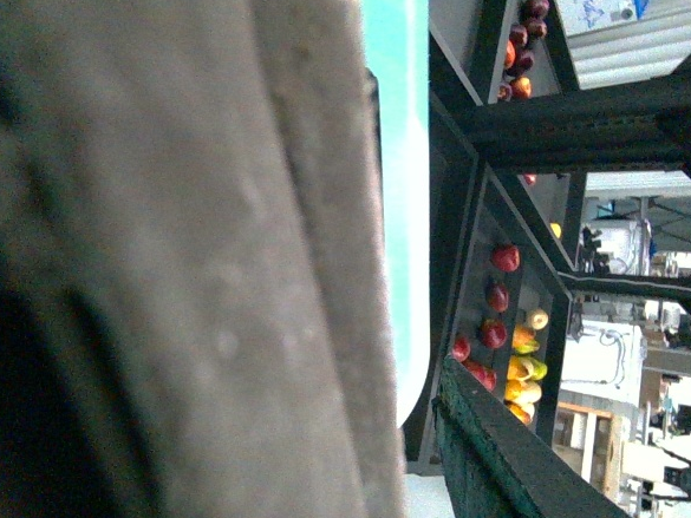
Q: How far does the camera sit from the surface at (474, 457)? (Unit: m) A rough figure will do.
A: The camera is 0.07 metres from the surface at (474, 457).
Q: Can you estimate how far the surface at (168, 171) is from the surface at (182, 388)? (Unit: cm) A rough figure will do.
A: Around 3 centimetres, point to point.
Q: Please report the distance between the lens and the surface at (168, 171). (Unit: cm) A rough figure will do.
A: About 7 centimetres.
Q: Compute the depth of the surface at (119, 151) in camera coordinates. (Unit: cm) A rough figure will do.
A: 6 centimetres or so.
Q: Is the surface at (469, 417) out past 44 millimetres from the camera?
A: yes
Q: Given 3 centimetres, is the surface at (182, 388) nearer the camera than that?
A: no
